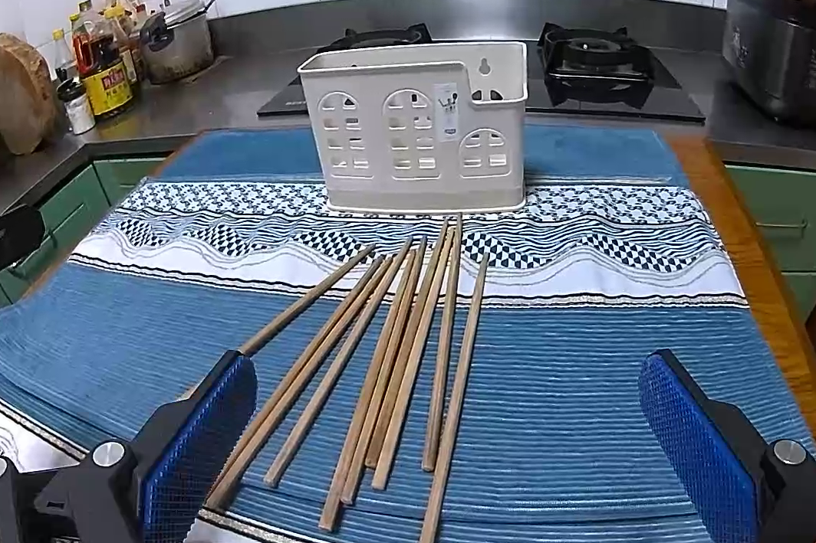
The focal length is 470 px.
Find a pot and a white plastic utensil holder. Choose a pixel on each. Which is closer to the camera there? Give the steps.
Pot: pixel (178, 48), depth ≈ 100.1 cm
White plastic utensil holder: pixel (416, 128), depth ≈ 39.3 cm
Depths: 39.3 < 100.1
Closer to the camera: white plastic utensil holder
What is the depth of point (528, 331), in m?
0.315
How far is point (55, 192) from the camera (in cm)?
72.4
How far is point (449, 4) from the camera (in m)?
1.033
